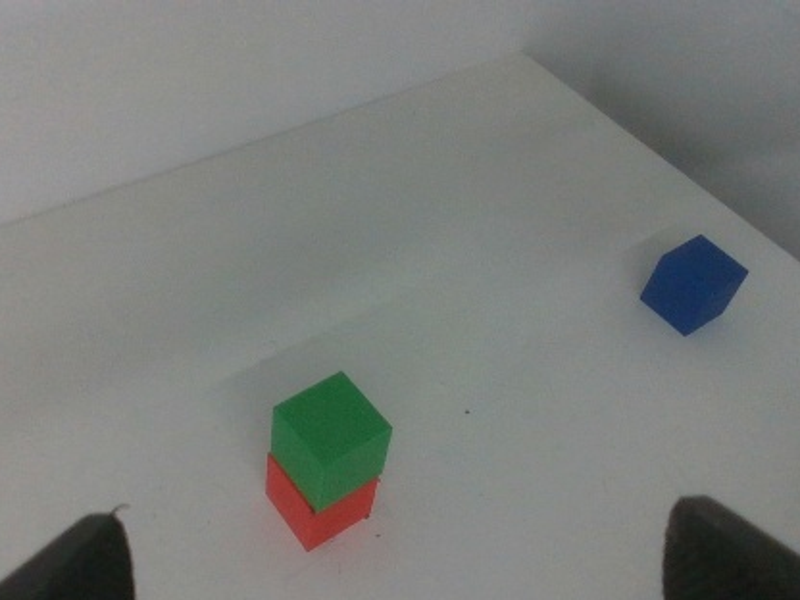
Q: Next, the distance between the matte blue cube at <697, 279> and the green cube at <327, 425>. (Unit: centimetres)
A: Looks like 34.5 centimetres.
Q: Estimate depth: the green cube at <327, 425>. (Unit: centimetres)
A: Estimated at 48.8 centimetres.
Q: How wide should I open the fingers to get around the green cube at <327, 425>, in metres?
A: That'd be about 0.067 metres.
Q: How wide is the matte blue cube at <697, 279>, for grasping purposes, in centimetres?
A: My estimate is 6.2 centimetres.
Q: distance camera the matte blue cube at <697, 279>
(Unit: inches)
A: That's 26.5 inches.
